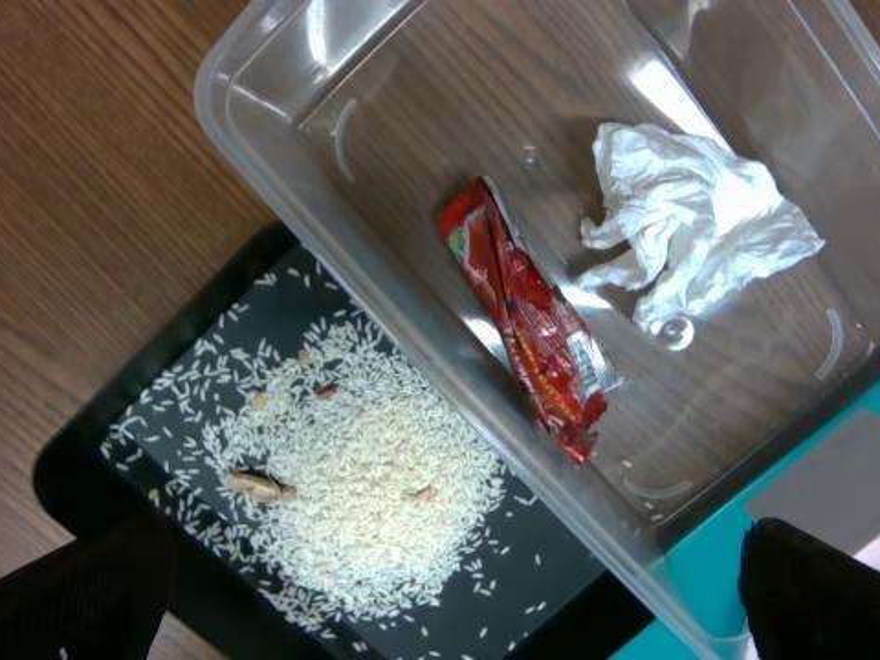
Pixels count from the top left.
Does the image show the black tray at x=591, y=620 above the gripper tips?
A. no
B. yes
A
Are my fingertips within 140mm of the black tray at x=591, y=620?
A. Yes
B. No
B
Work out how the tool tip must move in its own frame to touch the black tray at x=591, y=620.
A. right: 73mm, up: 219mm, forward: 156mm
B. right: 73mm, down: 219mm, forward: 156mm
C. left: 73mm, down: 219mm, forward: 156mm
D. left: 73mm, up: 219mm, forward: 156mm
B
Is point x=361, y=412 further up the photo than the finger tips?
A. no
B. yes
B
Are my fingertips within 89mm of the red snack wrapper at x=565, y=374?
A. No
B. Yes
A
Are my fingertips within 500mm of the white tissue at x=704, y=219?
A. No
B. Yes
B
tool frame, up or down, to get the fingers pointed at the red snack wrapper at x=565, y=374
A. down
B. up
A
